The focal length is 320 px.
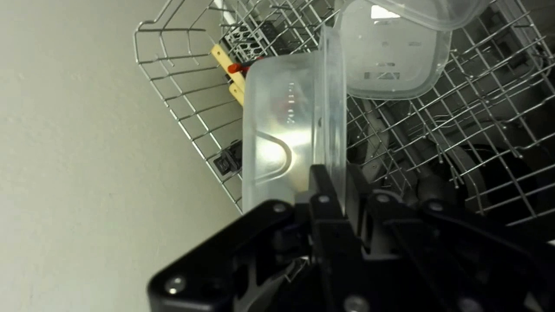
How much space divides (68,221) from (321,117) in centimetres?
43.9

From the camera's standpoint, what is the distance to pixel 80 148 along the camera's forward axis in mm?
508

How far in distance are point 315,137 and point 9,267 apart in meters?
0.431

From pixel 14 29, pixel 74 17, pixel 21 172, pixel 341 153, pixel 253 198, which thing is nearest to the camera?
pixel 341 153

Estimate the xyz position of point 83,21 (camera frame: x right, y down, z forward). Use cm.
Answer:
(-38.0, -26.1, 61.6)

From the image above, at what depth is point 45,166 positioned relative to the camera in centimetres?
46.1

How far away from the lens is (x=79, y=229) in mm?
458

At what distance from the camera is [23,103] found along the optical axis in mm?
477

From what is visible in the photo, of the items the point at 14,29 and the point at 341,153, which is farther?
the point at 14,29

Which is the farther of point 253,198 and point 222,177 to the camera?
point 222,177

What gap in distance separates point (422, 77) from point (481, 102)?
120mm

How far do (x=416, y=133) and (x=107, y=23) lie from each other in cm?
63.9

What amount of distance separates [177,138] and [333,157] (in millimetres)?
541

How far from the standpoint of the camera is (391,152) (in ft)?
1.787

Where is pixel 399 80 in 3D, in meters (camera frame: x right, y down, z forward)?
(0.164, -0.104, 0.434)

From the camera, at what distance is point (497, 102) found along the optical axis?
0.463 m

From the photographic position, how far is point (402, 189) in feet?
1.826

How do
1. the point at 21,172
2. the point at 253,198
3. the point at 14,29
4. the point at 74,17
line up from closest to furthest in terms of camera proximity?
the point at 253,198 → the point at 21,172 → the point at 14,29 → the point at 74,17

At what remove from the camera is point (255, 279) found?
112 mm

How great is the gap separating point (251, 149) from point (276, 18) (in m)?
0.469

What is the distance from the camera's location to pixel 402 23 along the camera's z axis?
41.8cm

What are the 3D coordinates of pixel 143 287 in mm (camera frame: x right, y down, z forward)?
(-208, 201, 488)

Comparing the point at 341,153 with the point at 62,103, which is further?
the point at 62,103
